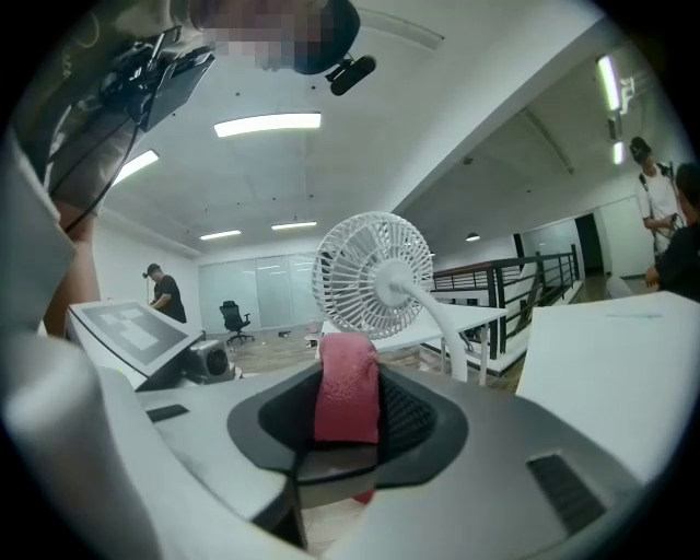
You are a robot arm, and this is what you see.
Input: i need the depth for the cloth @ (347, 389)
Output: It's 0.08 metres away.
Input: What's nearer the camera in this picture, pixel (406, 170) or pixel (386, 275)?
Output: Pixel (386, 275) is the nearer one.
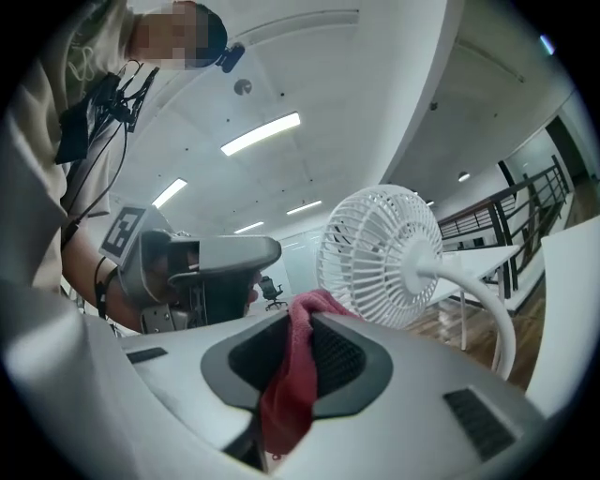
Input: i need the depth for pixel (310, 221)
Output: It's 5.54 metres away.
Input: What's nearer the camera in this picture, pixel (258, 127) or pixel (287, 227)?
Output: Pixel (258, 127) is the nearer one.
